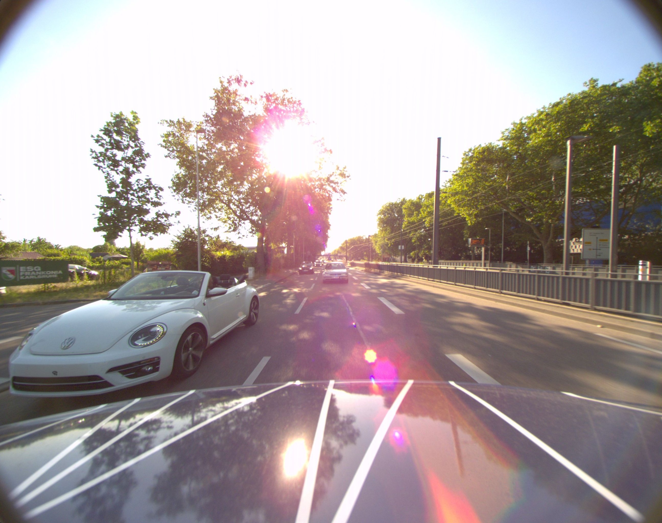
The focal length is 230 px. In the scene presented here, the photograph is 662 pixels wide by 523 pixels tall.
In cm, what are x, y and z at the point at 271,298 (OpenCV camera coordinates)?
(-276, 156, 1058)

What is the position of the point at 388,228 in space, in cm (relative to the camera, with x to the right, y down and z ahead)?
(1802, -1136, 7393)

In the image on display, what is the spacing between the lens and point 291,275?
82.5 ft

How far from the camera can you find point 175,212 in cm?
1212

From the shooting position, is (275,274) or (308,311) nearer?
(308,311)

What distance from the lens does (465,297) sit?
953 centimetres

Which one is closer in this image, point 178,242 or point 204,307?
point 204,307

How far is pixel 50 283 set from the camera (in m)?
10.1

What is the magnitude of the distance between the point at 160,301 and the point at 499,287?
10.2 meters

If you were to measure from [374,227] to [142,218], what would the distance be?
7112 cm

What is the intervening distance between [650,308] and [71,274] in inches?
772

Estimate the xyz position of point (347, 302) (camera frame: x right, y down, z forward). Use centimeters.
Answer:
(61, 149, 907)

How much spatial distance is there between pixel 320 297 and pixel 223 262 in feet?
62.8

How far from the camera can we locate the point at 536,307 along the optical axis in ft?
22.8

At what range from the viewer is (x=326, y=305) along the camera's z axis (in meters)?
8.51

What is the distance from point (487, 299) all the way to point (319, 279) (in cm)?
1355

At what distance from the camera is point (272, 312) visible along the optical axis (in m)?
7.53

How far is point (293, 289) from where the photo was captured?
1354 cm

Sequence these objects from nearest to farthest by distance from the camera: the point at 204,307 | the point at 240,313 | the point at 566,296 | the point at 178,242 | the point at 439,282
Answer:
the point at 204,307 < the point at 240,313 < the point at 566,296 < the point at 439,282 < the point at 178,242

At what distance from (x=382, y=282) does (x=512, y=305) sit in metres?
9.38

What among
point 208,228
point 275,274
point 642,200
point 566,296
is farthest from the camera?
point 642,200

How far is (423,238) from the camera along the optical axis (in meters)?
69.2
